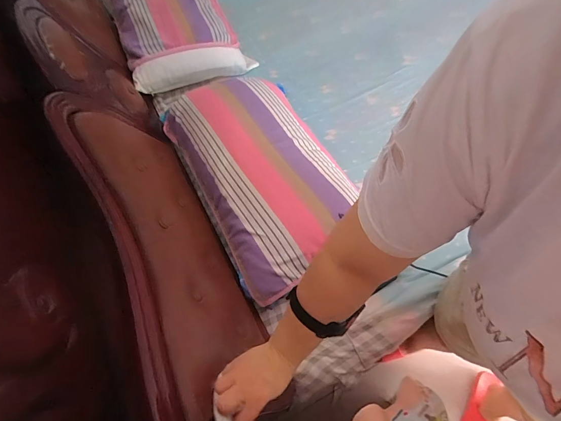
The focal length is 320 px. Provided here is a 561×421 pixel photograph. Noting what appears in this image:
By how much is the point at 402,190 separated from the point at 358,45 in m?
1.143

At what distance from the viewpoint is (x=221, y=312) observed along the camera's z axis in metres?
0.587

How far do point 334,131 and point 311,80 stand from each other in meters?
0.222

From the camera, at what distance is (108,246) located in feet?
1.716

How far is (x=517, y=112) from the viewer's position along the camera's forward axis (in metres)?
0.171

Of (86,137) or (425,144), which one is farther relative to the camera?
(86,137)

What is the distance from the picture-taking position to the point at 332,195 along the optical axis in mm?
787

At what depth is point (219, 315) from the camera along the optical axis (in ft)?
1.896

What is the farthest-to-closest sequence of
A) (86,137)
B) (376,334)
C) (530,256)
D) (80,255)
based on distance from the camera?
(376,334) → (86,137) → (80,255) → (530,256)

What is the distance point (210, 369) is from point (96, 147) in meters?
0.474

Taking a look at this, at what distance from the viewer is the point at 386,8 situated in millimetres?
1306

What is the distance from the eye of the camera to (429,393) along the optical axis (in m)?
0.642

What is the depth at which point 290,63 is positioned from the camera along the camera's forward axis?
1157 mm

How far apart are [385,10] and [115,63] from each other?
1.054 m

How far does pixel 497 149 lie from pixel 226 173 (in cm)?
65.1

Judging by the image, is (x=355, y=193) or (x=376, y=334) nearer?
(x=376, y=334)

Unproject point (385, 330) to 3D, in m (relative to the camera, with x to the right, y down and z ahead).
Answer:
(0.232, 0.264, 0.702)

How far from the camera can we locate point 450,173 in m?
0.218

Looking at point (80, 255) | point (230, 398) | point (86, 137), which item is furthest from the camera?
point (86, 137)

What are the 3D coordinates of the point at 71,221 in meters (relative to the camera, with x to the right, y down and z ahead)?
(-0.331, 0.018, 0.499)

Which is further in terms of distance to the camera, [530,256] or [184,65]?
[184,65]

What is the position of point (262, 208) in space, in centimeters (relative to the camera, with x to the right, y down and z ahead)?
(-4.3, -0.5, 74.5)

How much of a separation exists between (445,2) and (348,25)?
0.498 meters
